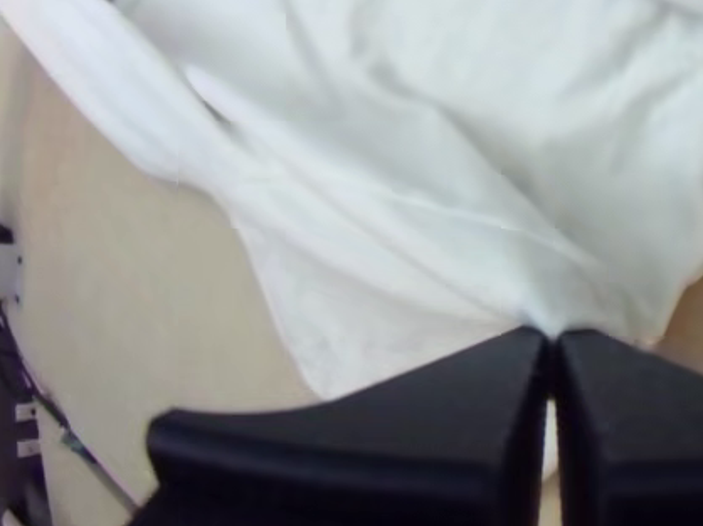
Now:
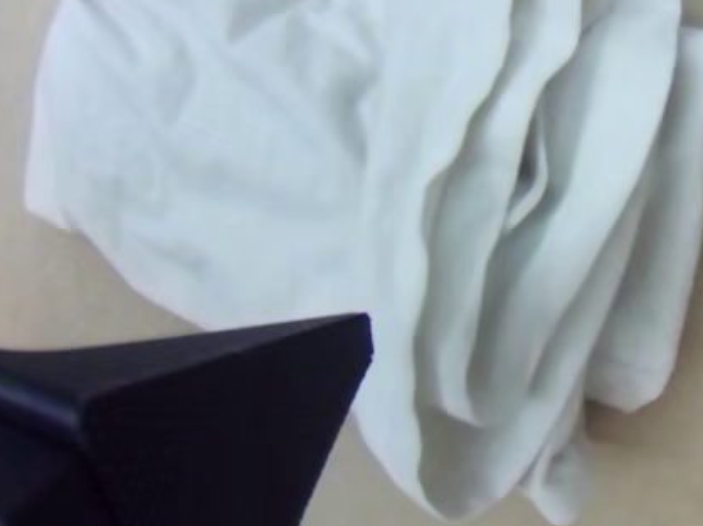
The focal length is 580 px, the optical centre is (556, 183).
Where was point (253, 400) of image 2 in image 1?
on the gripper
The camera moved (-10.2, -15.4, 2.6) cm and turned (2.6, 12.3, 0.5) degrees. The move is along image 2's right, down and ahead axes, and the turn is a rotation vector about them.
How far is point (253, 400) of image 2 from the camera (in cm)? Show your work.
In image 1: it moves with the camera, so can't triangulate
Depth by eye ≈ 6.7 cm
